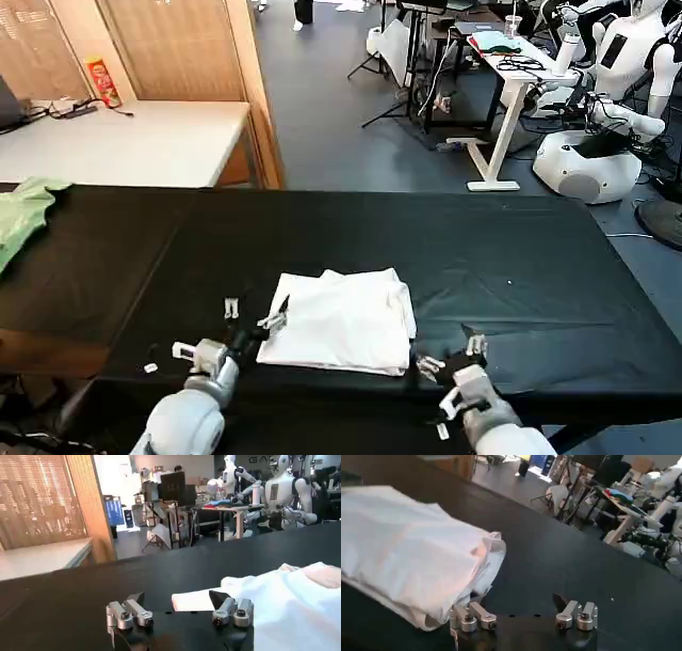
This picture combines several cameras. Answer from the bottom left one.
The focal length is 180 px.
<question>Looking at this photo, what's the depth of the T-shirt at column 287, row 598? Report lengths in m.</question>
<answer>0.261m</answer>
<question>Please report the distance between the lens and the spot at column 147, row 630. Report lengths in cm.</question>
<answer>12.9cm</answer>
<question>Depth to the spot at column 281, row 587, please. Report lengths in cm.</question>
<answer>28.5cm</answer>
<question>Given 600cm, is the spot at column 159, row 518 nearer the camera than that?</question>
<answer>yes</answer>
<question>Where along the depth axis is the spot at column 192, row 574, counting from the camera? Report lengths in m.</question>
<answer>0.436m</answer>
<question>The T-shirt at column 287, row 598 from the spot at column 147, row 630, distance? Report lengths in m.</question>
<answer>0.235m</answer>
